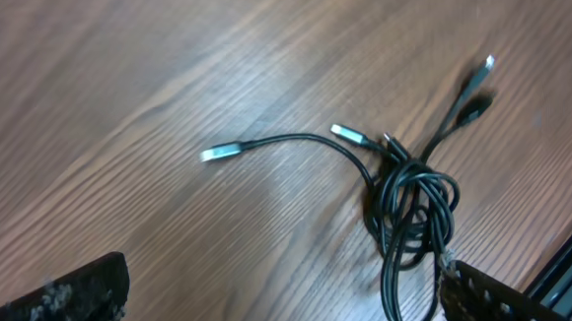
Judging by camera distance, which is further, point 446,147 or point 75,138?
point 446,147

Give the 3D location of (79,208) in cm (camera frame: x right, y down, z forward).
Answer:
(-16.5, 3.8, 25.6)

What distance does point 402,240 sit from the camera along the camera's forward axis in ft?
0.864

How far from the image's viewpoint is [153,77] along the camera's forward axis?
0.867 ft

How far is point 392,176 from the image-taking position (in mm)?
264

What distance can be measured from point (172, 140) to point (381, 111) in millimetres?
184

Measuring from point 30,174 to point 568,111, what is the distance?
0.494m

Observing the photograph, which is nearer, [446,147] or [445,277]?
[445,277]

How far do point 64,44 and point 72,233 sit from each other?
0.497ft

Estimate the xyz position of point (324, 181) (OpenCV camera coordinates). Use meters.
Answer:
(0.034, 0.019, 0.282)

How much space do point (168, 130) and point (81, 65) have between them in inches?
3.36

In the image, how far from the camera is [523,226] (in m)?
0.309

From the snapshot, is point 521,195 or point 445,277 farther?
point 521,195

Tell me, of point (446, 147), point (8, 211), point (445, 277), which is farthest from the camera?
point (446, 147)

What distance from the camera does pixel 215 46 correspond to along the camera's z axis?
0.889ft

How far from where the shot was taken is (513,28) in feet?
1.012

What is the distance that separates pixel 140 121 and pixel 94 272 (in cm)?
20.5

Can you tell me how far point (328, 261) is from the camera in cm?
28.2

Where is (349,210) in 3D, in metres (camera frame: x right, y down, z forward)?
(0.057, 0.044, 0.285)

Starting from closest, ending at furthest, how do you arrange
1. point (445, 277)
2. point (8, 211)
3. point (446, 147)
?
1. point (445, 277)
2. point (8, 211)
3. point (446, 147)

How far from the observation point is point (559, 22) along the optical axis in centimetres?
31.5

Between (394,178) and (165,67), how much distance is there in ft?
0.691

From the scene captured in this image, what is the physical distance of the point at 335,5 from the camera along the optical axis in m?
0.285
